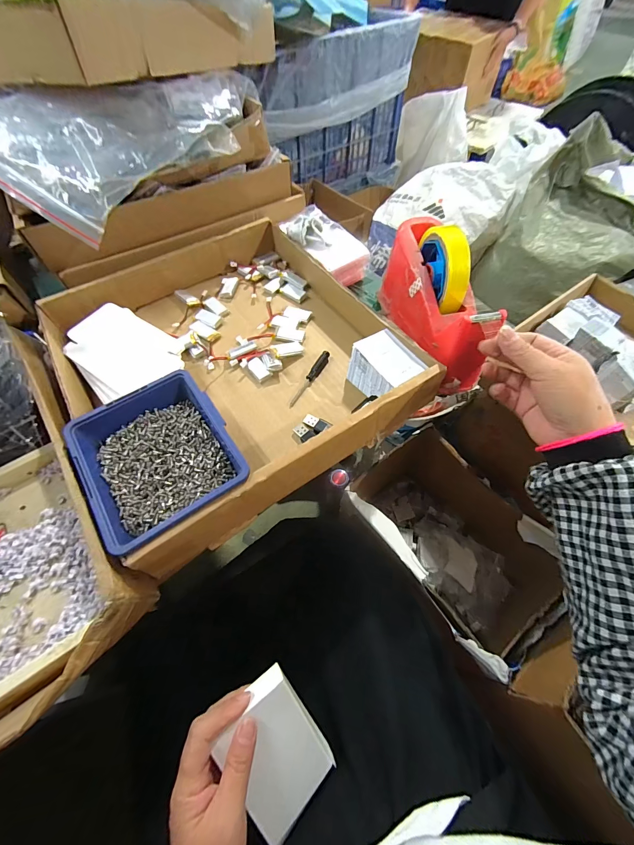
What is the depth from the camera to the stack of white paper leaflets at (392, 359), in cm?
37.8
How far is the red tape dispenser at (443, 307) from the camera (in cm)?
37.3
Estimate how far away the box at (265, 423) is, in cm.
39.7
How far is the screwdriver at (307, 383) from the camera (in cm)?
40.1
